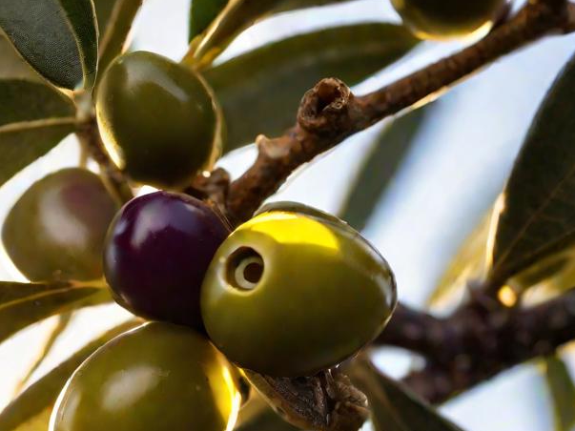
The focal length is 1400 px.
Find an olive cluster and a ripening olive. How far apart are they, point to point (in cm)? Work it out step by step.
Olive cluster: pixel (208, 349), depth ≈ 16.0 cm
Ripening olive: pixel (295, 293), depth ≈ 14.4 cm
Difference in the image plane ≈ 1.1 cm
Depth difference = 16.0 - 14.4 = 1.6 cm
Straight-line distance = sqrt(difference in the image plane^2 + depth difference^2) = sqrt(1.1^2 + 1.6^2) = 1.9 cm
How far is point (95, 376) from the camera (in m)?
0.16
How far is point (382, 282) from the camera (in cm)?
14.8
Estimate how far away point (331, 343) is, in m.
0.15
